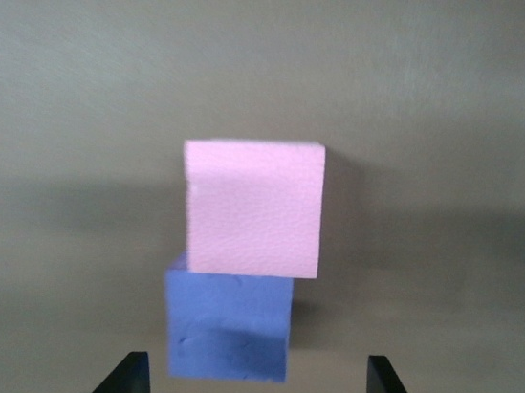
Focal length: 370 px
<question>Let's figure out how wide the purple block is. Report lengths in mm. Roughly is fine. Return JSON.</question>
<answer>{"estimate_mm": 61}</answer>
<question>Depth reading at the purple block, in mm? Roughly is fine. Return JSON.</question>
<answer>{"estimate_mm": 183}</answer>
